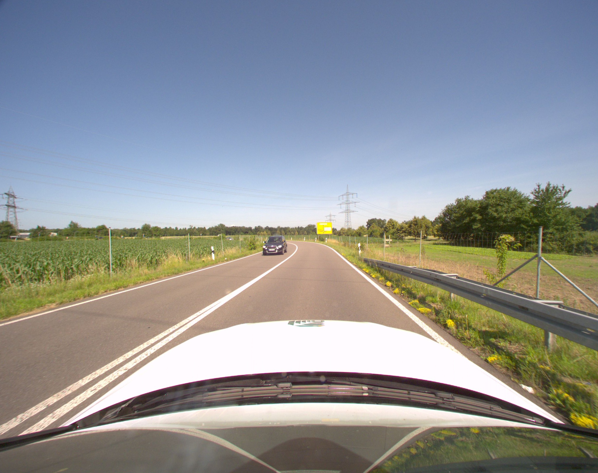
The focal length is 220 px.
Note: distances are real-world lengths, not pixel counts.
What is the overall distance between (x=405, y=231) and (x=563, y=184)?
43.5 meters

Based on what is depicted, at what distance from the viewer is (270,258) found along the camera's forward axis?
51.3 ft

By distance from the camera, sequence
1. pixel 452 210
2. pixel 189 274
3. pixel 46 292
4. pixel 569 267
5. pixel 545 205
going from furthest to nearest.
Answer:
pixel 452 210 > pixel 545 205 > pixel 569 267 > pixel 189 274 > pixel 46 292

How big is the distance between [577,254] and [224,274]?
117 feet

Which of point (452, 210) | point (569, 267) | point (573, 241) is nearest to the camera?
point (569, 267)

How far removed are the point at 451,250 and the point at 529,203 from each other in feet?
46.0

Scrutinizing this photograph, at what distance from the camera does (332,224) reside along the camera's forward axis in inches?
1975

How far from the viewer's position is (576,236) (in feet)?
83.4

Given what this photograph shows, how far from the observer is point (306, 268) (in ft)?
34.3

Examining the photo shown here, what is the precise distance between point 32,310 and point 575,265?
29.5 meters

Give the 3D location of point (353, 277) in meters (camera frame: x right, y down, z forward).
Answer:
(1.78, 1.49, 8.00)

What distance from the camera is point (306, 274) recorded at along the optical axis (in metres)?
8.91

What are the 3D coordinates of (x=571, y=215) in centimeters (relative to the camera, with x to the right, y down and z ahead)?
(3247, -240, 2709)

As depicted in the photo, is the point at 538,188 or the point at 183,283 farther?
the point at 538,188

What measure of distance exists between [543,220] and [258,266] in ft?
119

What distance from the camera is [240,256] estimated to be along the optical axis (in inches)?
716

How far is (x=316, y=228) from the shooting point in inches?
1940

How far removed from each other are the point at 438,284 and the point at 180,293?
6.42 meters

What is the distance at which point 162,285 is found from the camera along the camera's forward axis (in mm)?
7454

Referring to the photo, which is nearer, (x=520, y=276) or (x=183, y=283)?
(x=183, y=283)

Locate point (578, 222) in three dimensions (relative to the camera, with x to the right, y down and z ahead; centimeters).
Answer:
(3300, -149, 2684)

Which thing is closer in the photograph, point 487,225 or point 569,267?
point 569,267

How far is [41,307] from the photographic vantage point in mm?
5184
